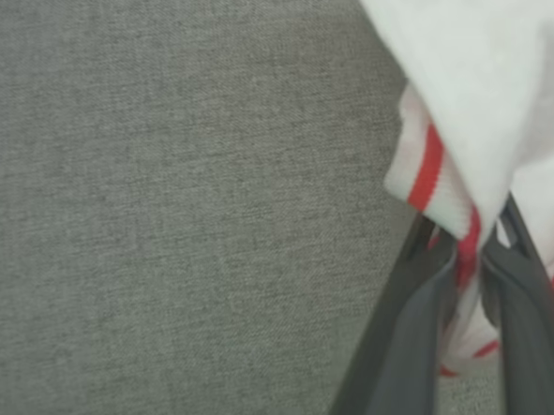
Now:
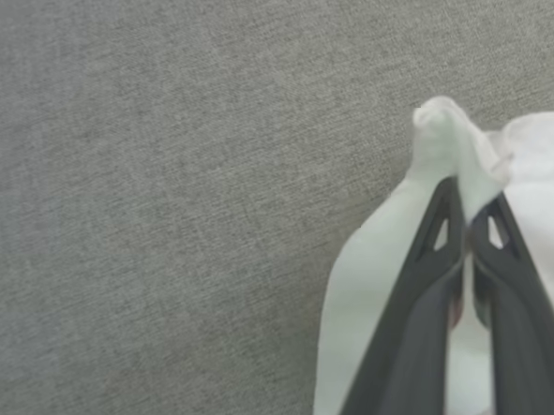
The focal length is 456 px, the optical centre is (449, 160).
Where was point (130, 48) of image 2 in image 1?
out of view
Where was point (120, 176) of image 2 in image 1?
out of view
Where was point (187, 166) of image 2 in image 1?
out of view
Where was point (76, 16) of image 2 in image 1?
out of view
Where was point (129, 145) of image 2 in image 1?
out of view
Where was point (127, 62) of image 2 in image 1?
out of view
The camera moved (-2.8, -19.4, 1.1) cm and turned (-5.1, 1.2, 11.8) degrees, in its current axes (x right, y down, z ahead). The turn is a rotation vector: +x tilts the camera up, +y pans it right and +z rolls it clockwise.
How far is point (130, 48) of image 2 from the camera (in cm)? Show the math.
Same point in image 1: out of view, so can't triangulate
Depth by eye: about 16.4 cm
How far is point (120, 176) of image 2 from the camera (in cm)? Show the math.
Same point in image 1: out of view, so can't triangulate
Depth by eye: about 15.5 cm
